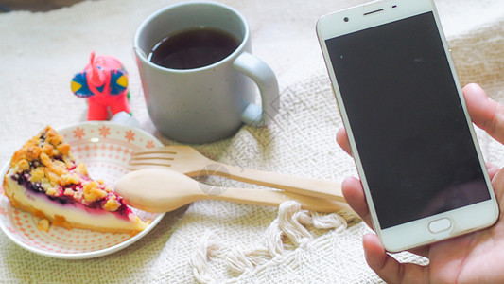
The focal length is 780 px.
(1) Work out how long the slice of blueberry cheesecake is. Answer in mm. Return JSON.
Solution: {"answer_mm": 99}
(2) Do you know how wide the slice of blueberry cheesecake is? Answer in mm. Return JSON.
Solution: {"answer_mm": 52}
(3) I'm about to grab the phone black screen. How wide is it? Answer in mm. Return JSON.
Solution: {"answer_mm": 66}
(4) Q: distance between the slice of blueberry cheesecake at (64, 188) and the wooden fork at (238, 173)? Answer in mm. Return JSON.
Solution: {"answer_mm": 121}
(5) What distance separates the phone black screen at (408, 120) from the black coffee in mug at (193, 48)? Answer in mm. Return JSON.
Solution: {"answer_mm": 188}
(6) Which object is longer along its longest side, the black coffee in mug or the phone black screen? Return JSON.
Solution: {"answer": "phone black screen"}
